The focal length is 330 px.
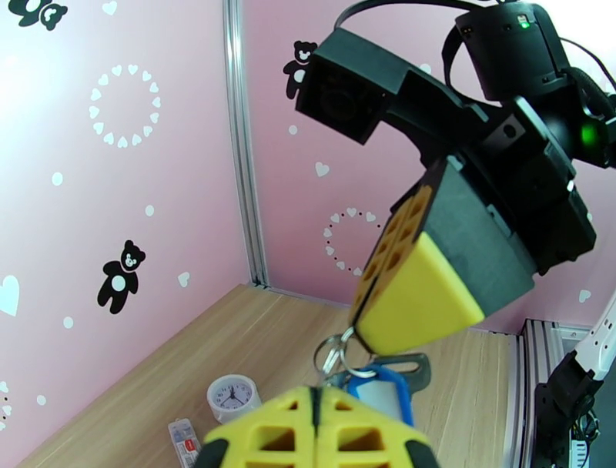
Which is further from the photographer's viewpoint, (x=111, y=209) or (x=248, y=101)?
(x=248, y=101)

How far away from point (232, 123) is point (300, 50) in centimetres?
26.0

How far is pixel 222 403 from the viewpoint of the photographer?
45.5 centimetres

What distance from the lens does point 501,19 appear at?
11.0cm

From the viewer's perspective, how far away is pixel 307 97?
13.8 centimetres

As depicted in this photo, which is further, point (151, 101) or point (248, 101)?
point (248, 101)

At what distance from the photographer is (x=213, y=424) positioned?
443 millimetres

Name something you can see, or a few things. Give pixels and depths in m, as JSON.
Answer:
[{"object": "blue key", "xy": [381, 394], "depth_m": 0.097}]

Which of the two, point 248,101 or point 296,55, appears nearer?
point 296,55

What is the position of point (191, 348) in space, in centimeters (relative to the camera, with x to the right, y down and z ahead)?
(-26.7, 23.0, 62.7)

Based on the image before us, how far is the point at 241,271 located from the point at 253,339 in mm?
270

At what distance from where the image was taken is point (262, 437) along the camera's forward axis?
69mm

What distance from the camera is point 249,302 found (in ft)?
2.595

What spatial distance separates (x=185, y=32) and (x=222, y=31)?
127 mm

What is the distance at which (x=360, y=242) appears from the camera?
761 millimetres

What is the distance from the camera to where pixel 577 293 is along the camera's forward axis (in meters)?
0.525

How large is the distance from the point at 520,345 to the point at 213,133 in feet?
2.804

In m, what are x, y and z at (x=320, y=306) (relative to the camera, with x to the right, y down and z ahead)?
(0.012, 0.154, 0.751)
